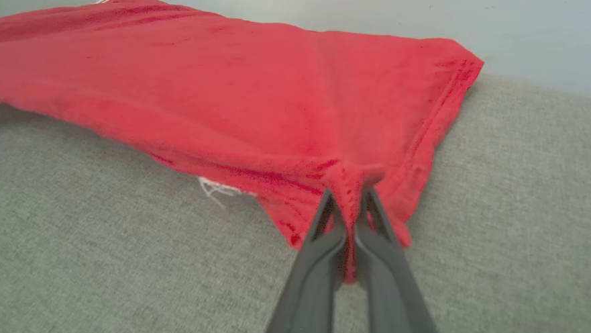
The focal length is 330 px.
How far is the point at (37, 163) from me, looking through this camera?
Approximately 22.0 cm.

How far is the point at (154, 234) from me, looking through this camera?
Approximately 17.5 cm.

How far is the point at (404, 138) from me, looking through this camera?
Approximately 19.2 cm.

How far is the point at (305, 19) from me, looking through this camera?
Approximately 50.4 cm.

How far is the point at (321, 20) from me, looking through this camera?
Approximately 49.2 cm.

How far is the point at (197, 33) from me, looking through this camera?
Approximately 32.1 cm.

